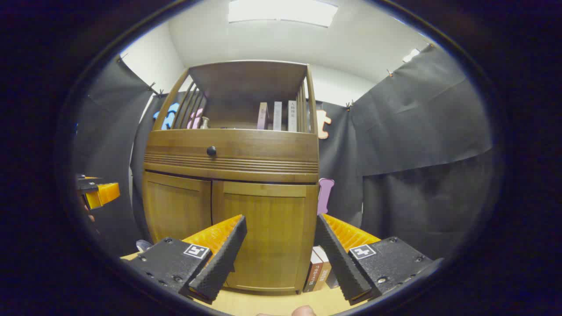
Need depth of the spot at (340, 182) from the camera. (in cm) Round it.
roughly 103 centimetres

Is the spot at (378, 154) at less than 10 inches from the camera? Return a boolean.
false

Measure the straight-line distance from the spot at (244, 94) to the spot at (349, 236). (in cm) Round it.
roughly 82 centimetres

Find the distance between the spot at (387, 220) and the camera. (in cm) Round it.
roughly 59 centimetres

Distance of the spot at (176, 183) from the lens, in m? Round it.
roughly 0.33 metres

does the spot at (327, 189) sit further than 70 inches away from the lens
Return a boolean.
false

